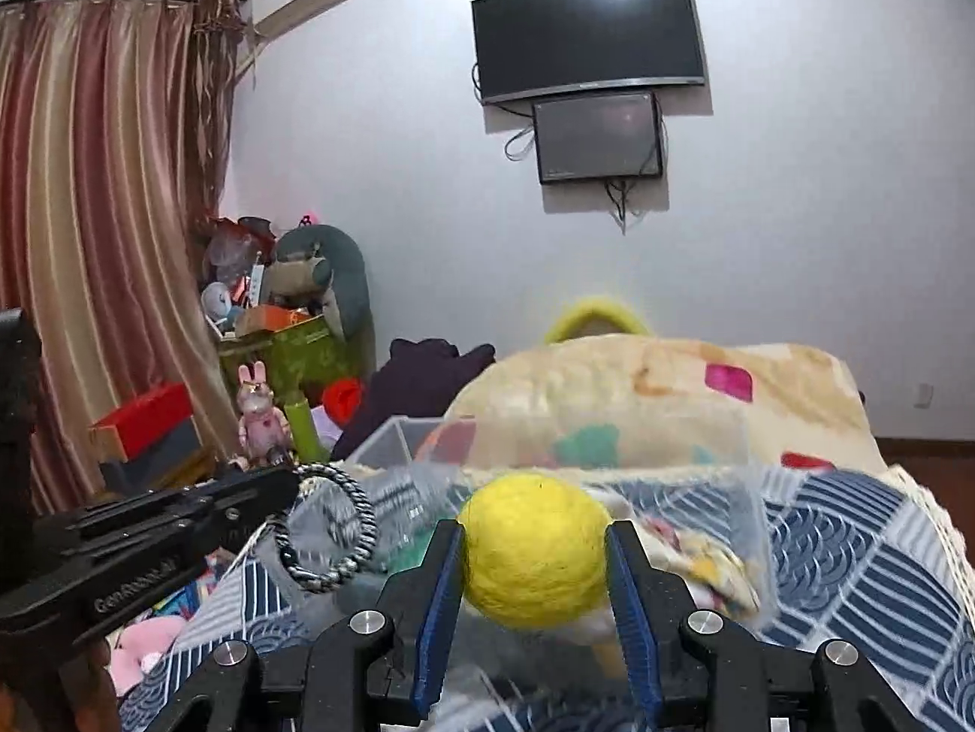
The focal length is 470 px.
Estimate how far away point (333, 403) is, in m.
1.152
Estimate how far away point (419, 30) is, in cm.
124.1
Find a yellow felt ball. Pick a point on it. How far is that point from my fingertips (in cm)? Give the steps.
Where the fingertips would meet: pixel (534, 552), depth ≈ 12.9 cm
Yellow felt ball: pixel (533, 529), depth ≈ 11.9 cm
Forward = object depth - fingertip depth = 11.9 - 12.9 = -1.0 cm
Right of the fingertips ≈ 0.0 cm
Down from the fingertips ≈ -0.9 cm
Total distance = √(forward² + right² + down²) = √((-1.0)² + 0.0² + (-0.9)²) = 1.3 cm
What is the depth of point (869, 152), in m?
1.027
